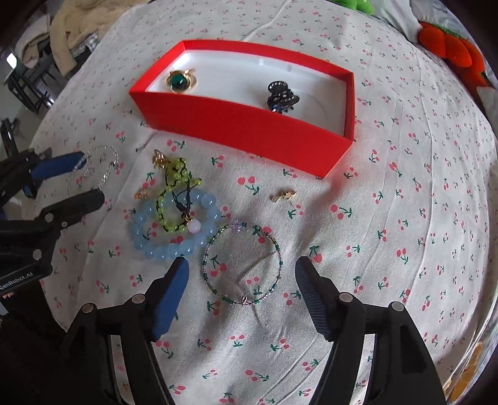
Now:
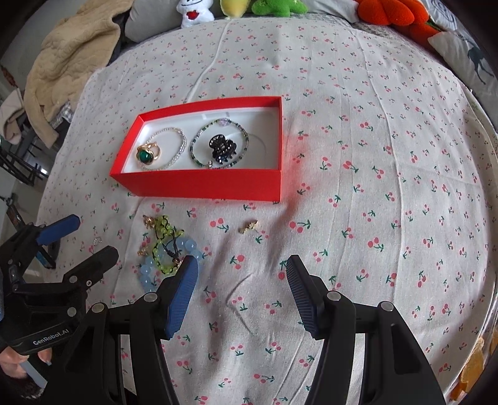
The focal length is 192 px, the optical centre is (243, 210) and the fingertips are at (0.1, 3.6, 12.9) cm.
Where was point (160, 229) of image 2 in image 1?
[173, 174]
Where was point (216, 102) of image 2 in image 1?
[279, 51]
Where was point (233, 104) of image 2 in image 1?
[298, 60]
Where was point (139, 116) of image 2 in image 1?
[180, 42]
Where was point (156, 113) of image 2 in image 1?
[202, 43]
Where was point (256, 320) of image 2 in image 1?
[270, 309]
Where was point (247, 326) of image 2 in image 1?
[257, 315]
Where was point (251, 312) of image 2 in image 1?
[266, 298]
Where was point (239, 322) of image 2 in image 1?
[249, 308]
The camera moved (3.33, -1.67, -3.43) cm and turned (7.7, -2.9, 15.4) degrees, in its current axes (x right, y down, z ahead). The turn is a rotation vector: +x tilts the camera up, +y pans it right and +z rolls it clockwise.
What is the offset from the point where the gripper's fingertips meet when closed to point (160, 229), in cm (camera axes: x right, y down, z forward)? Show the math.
In image 1: (173, 174)
Lens distortion: too large to triangulate
Depth by eye ≈ 19.8 cm
Right of the camera ≈ -9.2 cm
Down from the camera ≈ 2.1 cm
From the fingertips = (right, down, depth) - fingertips = (-9.2, 2.1, 19.8) - (0.1, 3.6, 12.9) = (-9.3, -1.5, 6.9) cm
If I closed now, would that point be between the fingertips? no
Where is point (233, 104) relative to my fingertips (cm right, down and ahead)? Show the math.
In image 1: (298, 60)
Lens distortion: too large to triangulate
Depth by eye ≈ 18.2 cm
Right of the camera ≈ -1.1 cm
Down from the camera ≈ -11.3 cm
From the fingertips = (right, down, depth) - fingertips = (-1.1, -11.3, 18.2) - (0.1, 3.6, 12.9) = (-1.2, -14.9, 5.3) cm
If I closed now, would that point be between the fingertips? no
